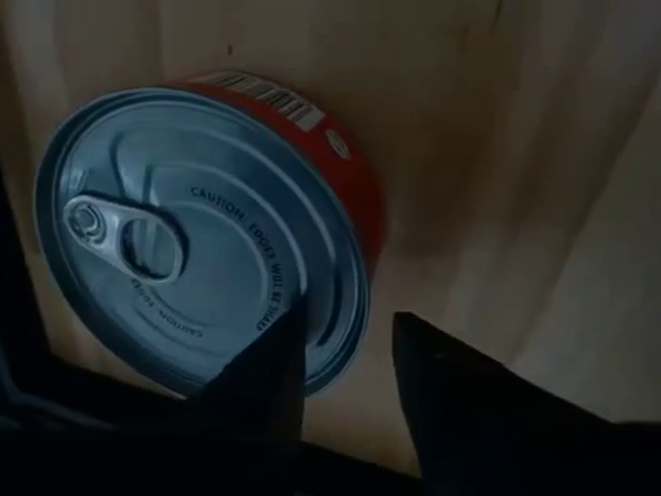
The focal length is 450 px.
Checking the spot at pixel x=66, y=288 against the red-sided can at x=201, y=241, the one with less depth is the red-sided can at x=201, y=241.
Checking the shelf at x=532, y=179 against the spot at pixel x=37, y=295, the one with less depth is the shelf at x=532, y=179.
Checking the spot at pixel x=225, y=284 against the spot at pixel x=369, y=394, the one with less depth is the spot at pixel x=225, y=284.
